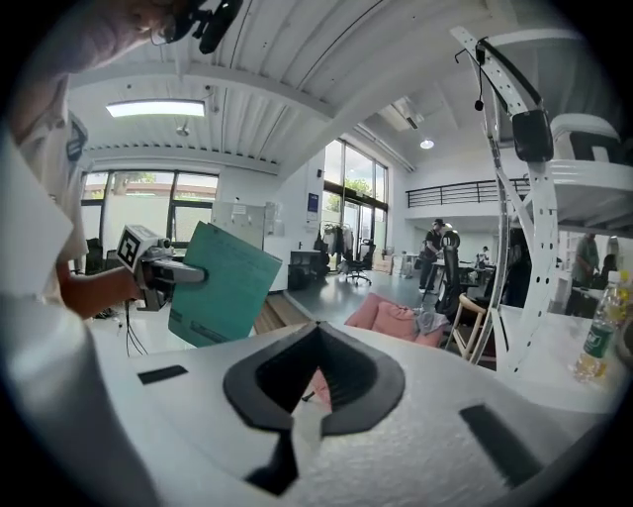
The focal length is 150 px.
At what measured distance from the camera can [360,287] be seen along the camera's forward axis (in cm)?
340.3

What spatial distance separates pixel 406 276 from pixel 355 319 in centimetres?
447.5

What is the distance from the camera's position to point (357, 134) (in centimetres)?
434.5

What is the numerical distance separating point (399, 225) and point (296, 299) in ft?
18.600

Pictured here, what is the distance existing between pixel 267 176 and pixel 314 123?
174.2 cm

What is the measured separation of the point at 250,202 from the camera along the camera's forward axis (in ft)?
9.448

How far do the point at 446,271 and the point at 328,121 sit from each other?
220.1 cm

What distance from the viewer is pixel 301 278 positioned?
291.6 centimetres

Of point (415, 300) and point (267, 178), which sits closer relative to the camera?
point (415, 300)

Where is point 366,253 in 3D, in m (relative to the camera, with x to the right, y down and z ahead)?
(1.303, 0.114, 4.045)

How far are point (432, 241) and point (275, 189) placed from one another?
3723mm

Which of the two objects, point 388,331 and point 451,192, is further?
point 451,192

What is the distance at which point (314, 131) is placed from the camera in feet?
5.647

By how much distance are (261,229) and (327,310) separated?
1.833 meters

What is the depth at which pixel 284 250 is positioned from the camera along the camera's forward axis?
9.343 ft

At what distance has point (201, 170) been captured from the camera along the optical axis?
7.991 ft

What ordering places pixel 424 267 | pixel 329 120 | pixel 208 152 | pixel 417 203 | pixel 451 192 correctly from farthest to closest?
pixel 417 203 > pixel 451 192 > pixel 424 267 > pixel 208 152 > pixel 329 120

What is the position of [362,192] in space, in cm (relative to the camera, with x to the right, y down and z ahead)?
(154.3, -205.8, 507.2)

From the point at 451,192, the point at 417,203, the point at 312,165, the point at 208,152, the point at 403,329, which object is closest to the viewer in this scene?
the point at 403,329

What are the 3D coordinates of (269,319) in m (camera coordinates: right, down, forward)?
(-0.757, 1.053, 2.086)

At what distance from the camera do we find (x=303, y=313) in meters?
2.174

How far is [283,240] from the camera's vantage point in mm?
2833

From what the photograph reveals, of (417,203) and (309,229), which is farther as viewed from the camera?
(417,203)
